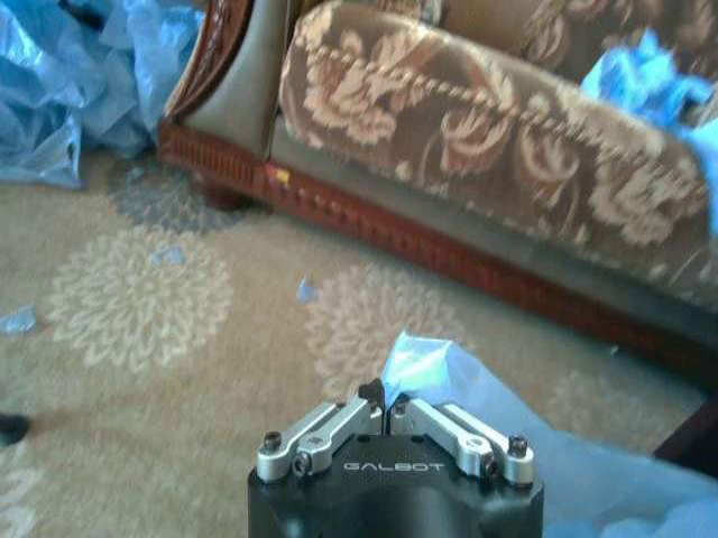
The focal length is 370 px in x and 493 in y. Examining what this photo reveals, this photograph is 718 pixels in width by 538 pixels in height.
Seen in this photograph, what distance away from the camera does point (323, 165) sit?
2.839 ft

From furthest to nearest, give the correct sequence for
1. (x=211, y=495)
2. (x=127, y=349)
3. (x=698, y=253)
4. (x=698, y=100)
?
(x=698, y=100) > (x=698, y=253) > (x=127, y=349) > (x=211, y=495)

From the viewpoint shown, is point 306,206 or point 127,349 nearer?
point 127,349

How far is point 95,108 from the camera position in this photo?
34.60 inches

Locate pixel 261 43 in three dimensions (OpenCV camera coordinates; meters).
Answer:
(-0.214, -0.360, 0.756)

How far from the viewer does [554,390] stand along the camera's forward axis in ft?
3.073

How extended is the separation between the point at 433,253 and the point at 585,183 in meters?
0.346

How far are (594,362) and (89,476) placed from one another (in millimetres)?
1189

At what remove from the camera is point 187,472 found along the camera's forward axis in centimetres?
56.3

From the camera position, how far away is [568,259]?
35.18 inches

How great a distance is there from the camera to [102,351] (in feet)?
2.080

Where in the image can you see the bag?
(449,376)

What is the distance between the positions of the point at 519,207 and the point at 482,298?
35.5 centimetres

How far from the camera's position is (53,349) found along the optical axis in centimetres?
60.9

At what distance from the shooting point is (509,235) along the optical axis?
88.5cm

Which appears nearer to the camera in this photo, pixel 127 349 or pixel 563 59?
pixel 127 349

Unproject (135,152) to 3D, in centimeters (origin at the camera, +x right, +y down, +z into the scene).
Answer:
(-62.6, -24.6, 98.8)

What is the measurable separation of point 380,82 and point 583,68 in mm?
843
